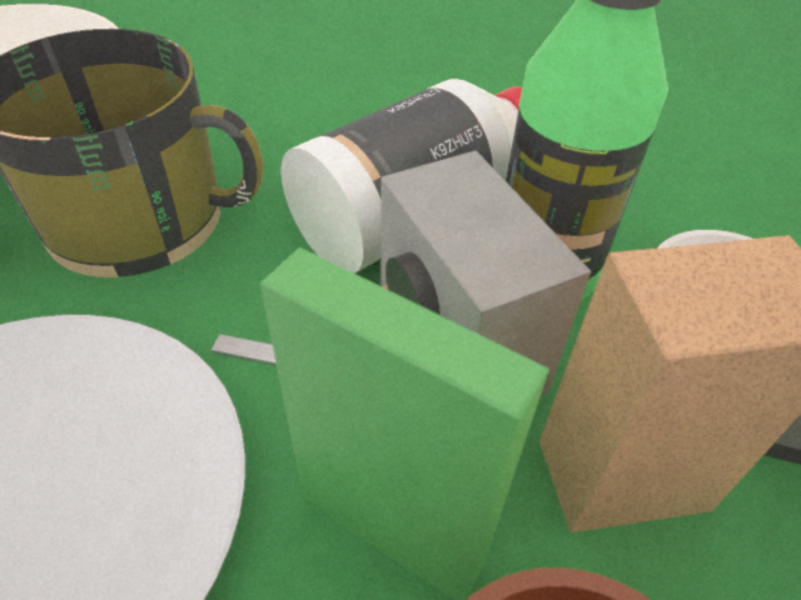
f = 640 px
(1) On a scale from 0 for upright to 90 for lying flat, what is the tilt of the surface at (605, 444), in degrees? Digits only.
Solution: 0
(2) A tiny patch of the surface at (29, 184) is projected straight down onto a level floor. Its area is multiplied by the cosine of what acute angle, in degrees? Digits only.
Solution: 89
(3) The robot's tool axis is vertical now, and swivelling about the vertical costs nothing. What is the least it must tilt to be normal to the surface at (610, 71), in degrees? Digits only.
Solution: 64
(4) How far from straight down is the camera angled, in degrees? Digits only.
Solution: 42
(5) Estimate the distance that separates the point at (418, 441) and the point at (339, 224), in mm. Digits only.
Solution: 156
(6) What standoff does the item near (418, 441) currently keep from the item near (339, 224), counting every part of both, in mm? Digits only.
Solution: 92
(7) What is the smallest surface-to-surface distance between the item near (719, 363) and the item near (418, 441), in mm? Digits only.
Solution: 36
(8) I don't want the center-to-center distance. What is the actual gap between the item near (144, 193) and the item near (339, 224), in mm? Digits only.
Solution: 9
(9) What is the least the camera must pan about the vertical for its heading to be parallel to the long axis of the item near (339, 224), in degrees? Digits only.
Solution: 48
